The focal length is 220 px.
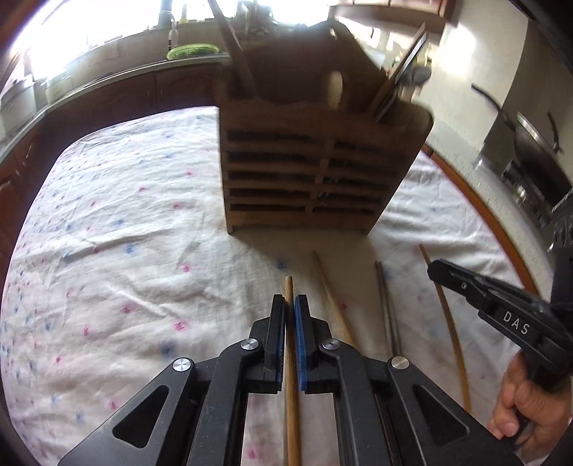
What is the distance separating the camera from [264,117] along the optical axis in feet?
0.353

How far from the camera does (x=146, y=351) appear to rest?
117 millimetres

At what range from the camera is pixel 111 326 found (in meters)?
0.119

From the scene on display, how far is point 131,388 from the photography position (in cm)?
9.7

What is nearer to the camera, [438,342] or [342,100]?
[342,100]

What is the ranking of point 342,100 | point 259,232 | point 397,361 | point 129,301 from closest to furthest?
1. point 397,361
2. point 342,100
3. point 129,301
4. point 259,232

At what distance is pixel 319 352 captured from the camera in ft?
0.249

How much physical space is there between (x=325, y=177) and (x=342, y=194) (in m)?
0.024

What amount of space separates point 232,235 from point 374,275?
13.3 cm

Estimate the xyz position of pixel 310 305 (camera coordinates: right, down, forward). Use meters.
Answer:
(0.016, 0.047, 0.165)

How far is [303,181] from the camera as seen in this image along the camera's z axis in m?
0.152

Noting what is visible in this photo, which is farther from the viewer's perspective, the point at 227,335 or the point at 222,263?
the point at 222,263

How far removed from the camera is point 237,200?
0.526 ft

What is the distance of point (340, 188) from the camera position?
0.159 meters

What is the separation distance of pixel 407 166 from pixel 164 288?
0.206 metres

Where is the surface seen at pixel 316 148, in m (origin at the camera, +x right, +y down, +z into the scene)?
(0.017, -0.060, 0.129)

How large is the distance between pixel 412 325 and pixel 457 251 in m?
0.153

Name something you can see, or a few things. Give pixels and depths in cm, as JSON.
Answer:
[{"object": "white tablecloth", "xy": [125, 215], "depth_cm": 18.3}, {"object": "wooden holder", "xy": [308, 172], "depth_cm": 14.5}]
